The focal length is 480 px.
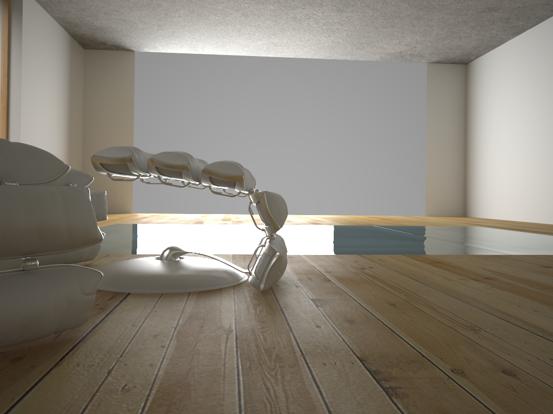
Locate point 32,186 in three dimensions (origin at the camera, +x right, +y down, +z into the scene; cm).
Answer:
(-44, -1, 87)

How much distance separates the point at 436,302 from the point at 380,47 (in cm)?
616

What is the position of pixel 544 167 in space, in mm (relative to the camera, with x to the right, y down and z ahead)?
(3212, -298, 5746)

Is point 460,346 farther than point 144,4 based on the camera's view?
No

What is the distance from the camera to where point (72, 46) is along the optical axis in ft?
21.7

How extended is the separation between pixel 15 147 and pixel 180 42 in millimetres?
6246

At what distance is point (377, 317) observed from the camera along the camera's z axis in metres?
1.14

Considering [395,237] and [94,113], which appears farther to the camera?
[94,113]

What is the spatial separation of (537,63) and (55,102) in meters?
6.01

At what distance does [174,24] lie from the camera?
606cm

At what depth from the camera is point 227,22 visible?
19.6 ft

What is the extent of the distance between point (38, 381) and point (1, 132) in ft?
16.3

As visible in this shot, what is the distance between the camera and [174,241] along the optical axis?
2949mm

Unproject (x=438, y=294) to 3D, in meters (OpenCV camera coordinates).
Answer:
(0.48, 0.30, 1.43)

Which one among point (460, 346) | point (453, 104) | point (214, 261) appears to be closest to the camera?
point (460, 346)

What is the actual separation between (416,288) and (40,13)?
221 inches

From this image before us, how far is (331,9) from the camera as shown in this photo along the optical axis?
5525 millimetres

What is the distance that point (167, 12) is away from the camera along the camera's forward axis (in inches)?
223

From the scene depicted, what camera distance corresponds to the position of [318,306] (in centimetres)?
124

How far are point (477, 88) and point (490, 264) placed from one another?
598 centimetres

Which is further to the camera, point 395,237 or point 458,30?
point 458,30

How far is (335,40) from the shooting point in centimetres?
658

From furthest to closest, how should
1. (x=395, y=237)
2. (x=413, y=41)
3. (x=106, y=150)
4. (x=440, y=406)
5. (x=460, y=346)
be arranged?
(x=413, y=41) > (x=395, y=237) > (x=106, y=150) > (x=460, y=346) > (x=440, y=406)
